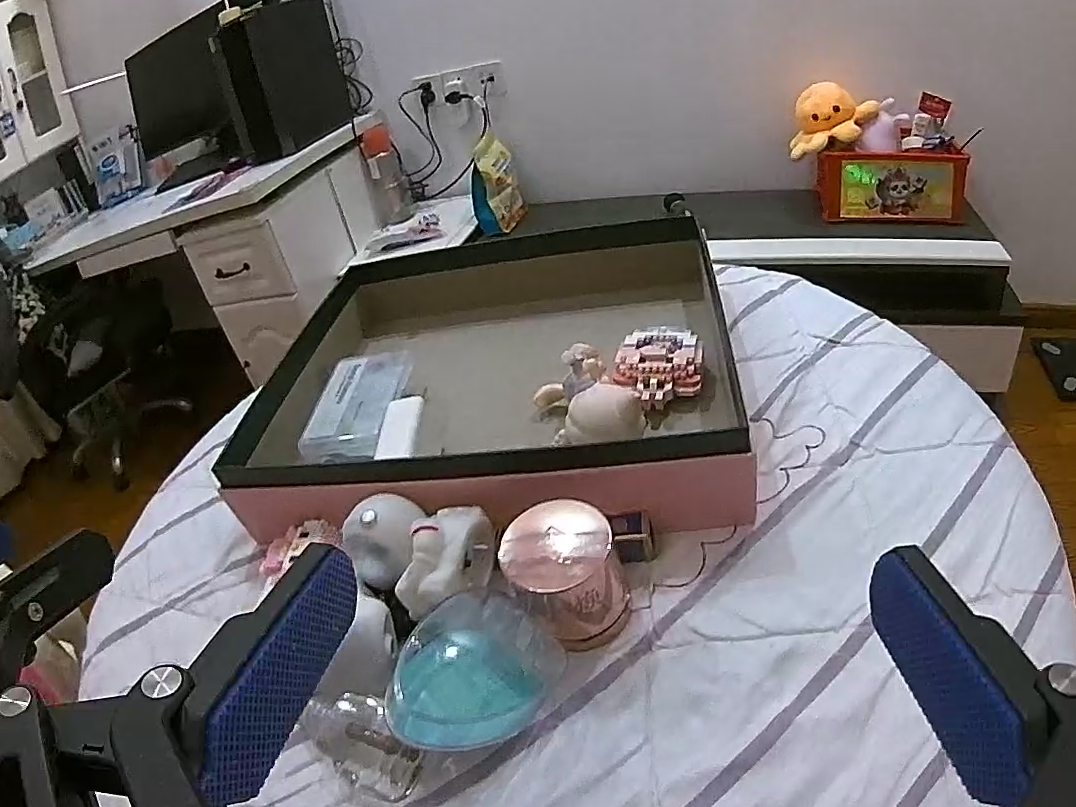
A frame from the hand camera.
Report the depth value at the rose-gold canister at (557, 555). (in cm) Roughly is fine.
Roughly 22 centimetres.
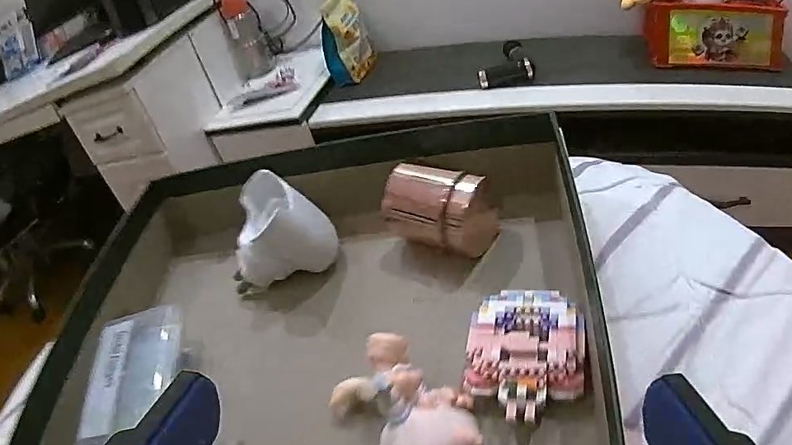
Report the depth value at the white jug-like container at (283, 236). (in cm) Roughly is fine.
Roughly 27 centimetres.
